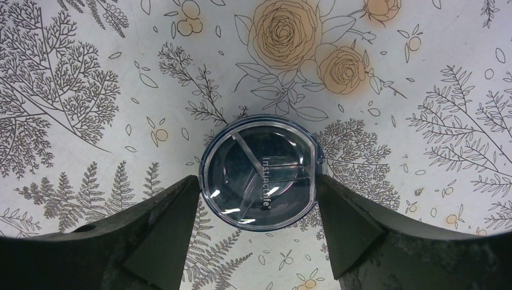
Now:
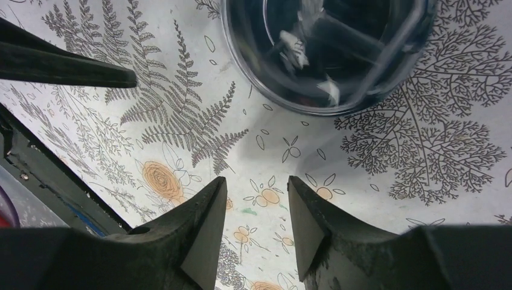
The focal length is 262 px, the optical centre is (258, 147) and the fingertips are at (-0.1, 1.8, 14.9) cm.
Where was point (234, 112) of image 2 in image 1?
[241, 242]
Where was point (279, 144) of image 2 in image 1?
[276, 257]
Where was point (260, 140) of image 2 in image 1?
[262, 258]
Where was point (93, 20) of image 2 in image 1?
[98, 188]
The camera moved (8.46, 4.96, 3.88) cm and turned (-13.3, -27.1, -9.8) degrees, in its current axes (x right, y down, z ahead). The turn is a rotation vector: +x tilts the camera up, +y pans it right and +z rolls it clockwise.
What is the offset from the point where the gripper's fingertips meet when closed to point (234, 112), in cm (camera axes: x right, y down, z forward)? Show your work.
Same point in image 1: (241, 242)
Lens distortion: small
Without the rotation = (241, 242) rotated by (13.3, 27.1, 9.8) degrees = (357, 188)
Disparity in x = 357 - 234 = 123 px
Pixels from centre = 357 - 258 = 99 px
Depth = (focal length * move right - pixels from centre * move ahead) / disparity = (262 * 8.46 - 99 * 3.88) / 123 = (2216.52 - 384.12) / 123 = 1832.4 / 123 = 14.9 cm
Right of the camera = (x - centre x) * depth / focal length = (234 - 258) * 14.9 / 262 = -1.4 cm
Down from the camera = (y - centre y) * depth / focal length = (112 - 147) * 14.9 / 262 = -2.0 cm
From the fingertips = (right, down, depth) - fingertips = (-1.4, -2.0, 14.9) - (-0.1, 1.8, 14.9) = (-1.3, -3.8, 0.0) cm
Between the fingers? no
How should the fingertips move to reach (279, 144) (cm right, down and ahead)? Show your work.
Same point in image 1: (276, 257)
Lens distortion: small
Without the rotation = (276, 257) rotated by (13.3, 27.1, 9.8) degrees = (392, 213)
Disparity in x = 392 - 279 = 113 px
Pixels from centre = 392 - 258 = 134 px
Depth = (focal length * move right - pixels from centre * move ahead) / disparity = (262 * 8.46 - 134 * 3.88) / 113 = (2216.52 - 519.92) / 113 = 1696.6 / 113 = 15.0 cm
Right of the camera = (x - centre x) * depth / focal length = (279 - 258) * 15.0 / 262 = 1.2 cm
Down from the camera = (y - centre y) * depth / focal length = (144 - 147) * 15.0 / 262 = -0.2 cm
From the fingertips = (right, down, depth) - fingertips = (1.2, -0.2, 15.0) - (-0.1, 1.8, 14.9) = (1.3, -2.0, 0.1) cm
Between the fingers? no
